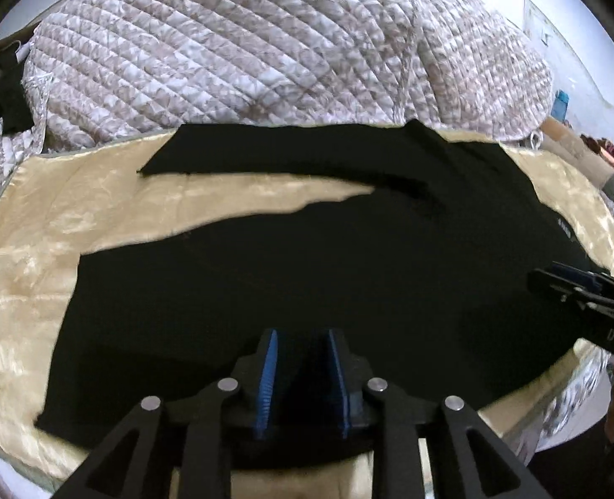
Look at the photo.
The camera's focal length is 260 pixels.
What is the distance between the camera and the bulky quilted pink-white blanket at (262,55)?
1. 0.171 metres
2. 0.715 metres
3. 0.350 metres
3. 0.350 metres
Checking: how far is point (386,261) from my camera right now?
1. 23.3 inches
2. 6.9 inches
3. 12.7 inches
2. 6.9 inches
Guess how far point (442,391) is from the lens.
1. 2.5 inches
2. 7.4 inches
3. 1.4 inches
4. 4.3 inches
4. 4.3 inches
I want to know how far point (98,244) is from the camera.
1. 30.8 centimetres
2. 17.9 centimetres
2. 17.9 centimetres
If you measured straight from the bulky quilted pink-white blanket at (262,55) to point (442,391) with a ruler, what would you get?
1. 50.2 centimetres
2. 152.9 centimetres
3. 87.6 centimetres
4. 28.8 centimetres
1. 50.2 centimetres
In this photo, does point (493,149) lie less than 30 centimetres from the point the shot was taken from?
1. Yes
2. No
2. No
